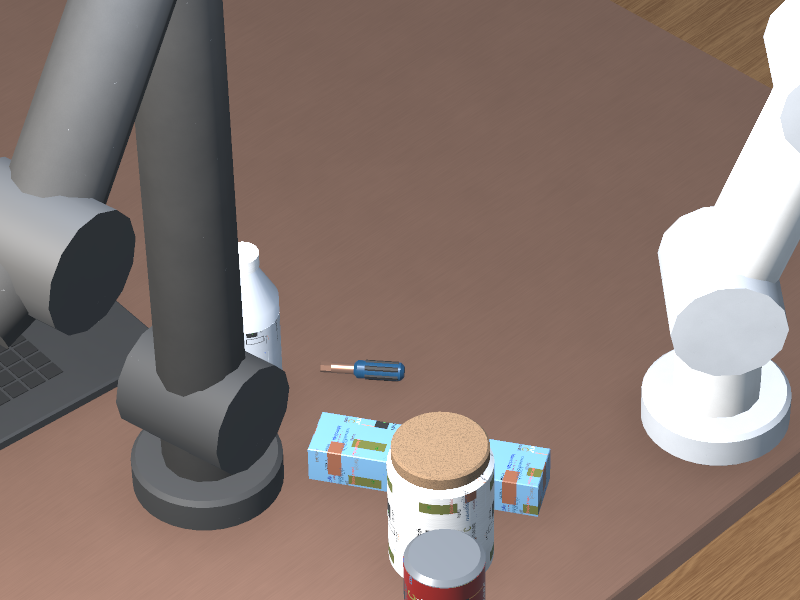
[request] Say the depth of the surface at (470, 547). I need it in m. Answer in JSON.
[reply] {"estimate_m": 2.90}
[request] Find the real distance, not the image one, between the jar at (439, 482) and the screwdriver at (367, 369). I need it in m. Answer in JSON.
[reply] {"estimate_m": 0.29}
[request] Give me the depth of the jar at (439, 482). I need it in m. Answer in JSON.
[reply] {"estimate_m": 2.95}
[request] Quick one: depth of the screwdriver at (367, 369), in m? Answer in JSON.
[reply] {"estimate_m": 3.22}
